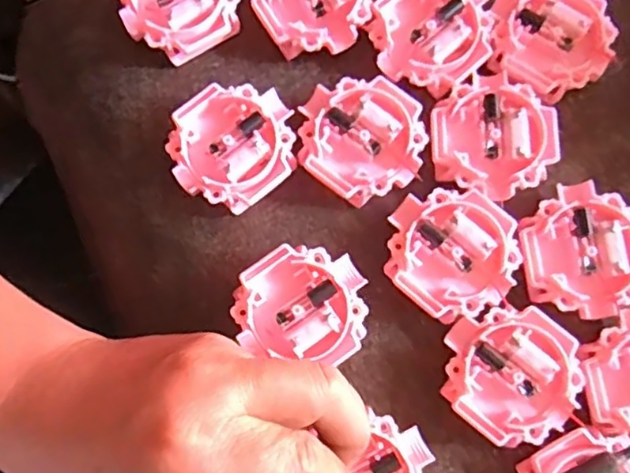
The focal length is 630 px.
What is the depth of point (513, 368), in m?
0.247
